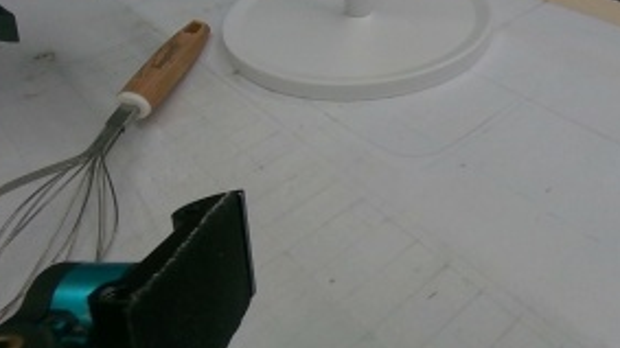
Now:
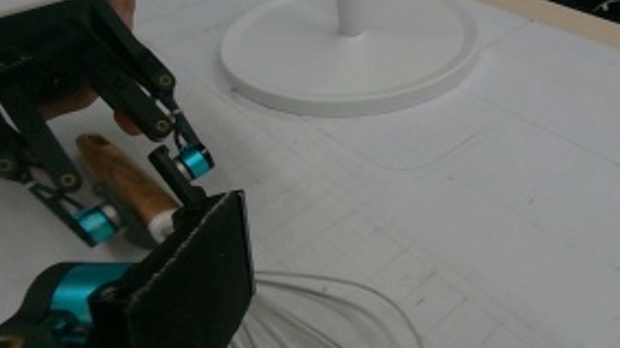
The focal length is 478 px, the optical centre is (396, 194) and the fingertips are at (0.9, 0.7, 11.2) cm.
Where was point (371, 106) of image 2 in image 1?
[379, 89]
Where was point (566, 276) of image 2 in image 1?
[585, 270]
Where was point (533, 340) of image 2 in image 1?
[552, 337]
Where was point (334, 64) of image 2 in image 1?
[340, 46]
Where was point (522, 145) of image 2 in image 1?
[537, 131]
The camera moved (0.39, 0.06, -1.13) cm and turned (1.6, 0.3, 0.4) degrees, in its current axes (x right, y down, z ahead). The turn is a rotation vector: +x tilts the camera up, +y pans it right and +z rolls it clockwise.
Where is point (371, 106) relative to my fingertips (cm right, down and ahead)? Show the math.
Match in image 1: (379, 89)
Lens distortion: small
Corrected for the turn = (379, 89) rotated by (-1.6, -0.3, -0.4) degrees = (376, 103)
Disparity in x = 376 - 371 = 5 px, too small to triangulate
Estimated depth: about 31.4 cm
Right of the camera = (x - centre x) * depth / focal length = (371 - 396) * 31.4 / 478 = -1.6 cm
Down from the camera = (y - centre y) * depth / focal length = (106 - 194) * 31.4 / 478 = -5.8 cm
Offset = (right, down, depth) - fingertips = (-1.6, -5.8, 31.4) - (0.9, 0.7, 11.2) = (-2.5, -6.5, 20.2) cm
Between the fingers? no
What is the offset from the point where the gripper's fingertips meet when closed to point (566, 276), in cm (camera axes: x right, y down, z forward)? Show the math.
Match in image 1: (585, 270)
Lens distortion: small
Corrected for the turn = (585, 270) rotated by (-1.6, -0.3, -0.4) degrees = (584, 282)
Disparity in x = 584 - 566 = 18 px
Pixels from centre = 584 - 396 = 188 px
Depth = (focal length * move right - pixels from centre * move ahead) / disparity = (478 * 0.39 - 188 * (-1.13)) / 18 = (186.42 - (-212.44)) / 18 = 398.86 / 18 = 22.2 cm
Right of the camera = (x - centre x) * depth / focal length = (566 - 396) * 22.2 / 478 = 7.9 cm
Down from the camera = (y - centre y) * depth / focal length = (276 - 194) * 22.2 / 478 = 3.8 cm
Offset = (right, down, depth) - fingertips = (7.9, 3.8, 22.2) - (0.9, 0.7, 11.2) = (7.0, 3.1, 11.0) cm
Between the fingers? no
